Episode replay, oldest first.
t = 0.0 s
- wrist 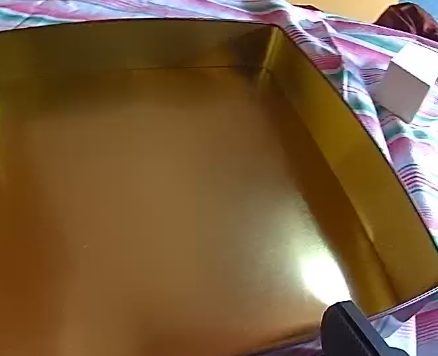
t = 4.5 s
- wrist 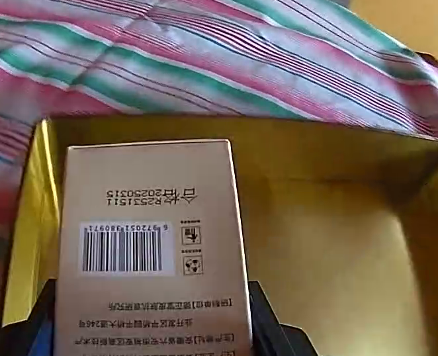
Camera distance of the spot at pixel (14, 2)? approx. 0.316 m
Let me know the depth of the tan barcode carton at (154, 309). approx. 0.096 m
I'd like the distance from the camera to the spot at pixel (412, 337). approx. 0.213 m
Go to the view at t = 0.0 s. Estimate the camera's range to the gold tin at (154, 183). approx. 0.274 m
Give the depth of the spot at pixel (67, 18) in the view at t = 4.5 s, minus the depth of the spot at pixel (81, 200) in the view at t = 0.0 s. 0.062 m
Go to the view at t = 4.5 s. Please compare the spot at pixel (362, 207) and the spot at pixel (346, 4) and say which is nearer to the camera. the spot at pixel (362, 207)
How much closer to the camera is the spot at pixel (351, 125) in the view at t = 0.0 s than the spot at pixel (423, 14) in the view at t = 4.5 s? 0.491 m
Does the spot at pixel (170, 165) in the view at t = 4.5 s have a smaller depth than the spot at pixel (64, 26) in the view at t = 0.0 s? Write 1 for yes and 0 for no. 1
